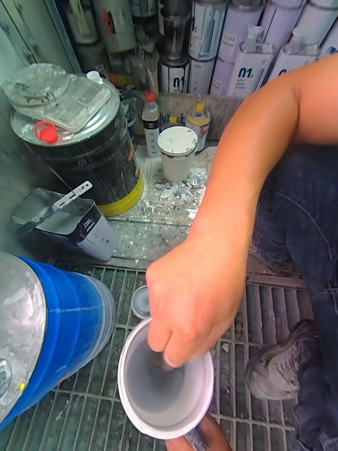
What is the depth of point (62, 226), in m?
0.510
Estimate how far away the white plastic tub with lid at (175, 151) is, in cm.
75.6
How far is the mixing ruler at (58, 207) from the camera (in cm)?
43.9
